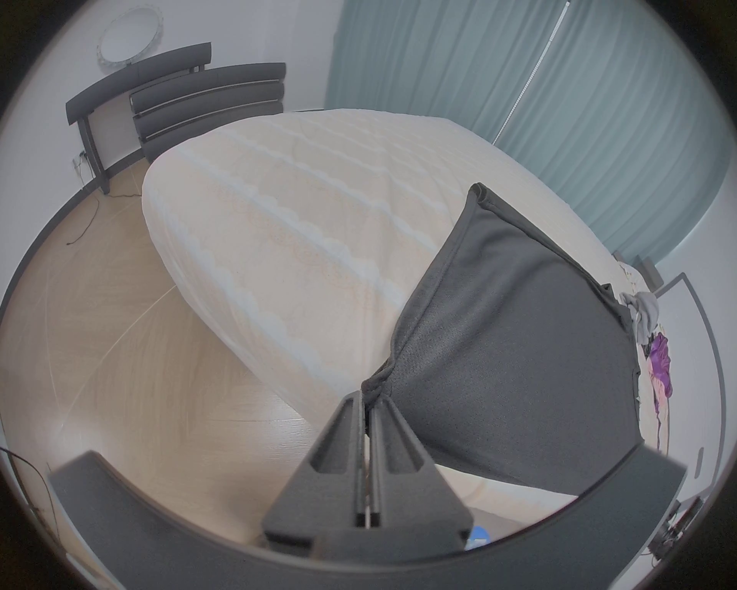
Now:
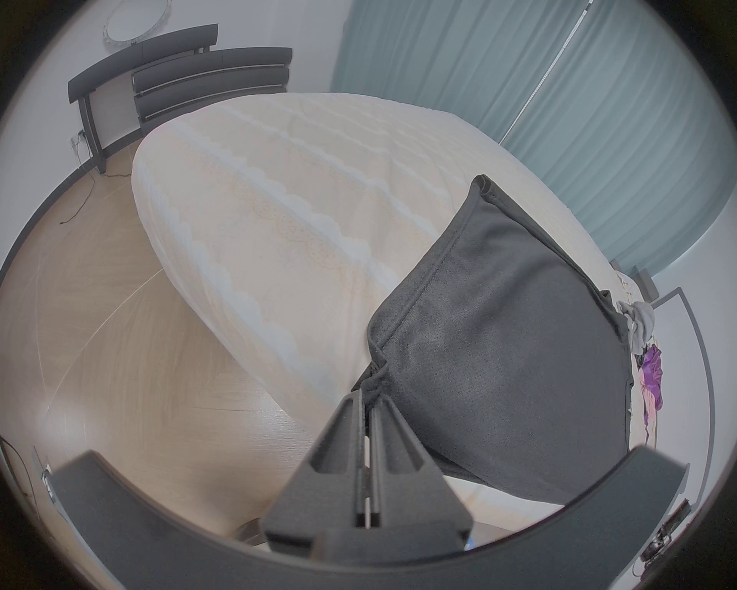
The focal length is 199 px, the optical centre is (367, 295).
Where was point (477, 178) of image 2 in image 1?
[473, 186]
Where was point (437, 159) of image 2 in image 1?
[433, 171]
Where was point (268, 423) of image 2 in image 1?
[284, 432]
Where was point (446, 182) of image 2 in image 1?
[443, 194]
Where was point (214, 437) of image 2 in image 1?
[232, 448]
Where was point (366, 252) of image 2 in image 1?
[374, 271]
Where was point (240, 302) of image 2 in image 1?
[267, 322]
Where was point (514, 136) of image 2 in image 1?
[509, 135]
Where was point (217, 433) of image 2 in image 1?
[235, 444]
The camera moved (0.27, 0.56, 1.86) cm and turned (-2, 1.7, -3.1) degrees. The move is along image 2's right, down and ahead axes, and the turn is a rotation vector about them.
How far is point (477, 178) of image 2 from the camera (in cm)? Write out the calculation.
Match in image 1: (473, 186)
Lens distortion: too large to triangulate
Depth by eye ≈ 25.9 cm
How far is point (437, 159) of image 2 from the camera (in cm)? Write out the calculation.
Match in image 1: (433, 171)
Lens distortion: too large to triangulate
Depth by eye ≈ 27.2 cm
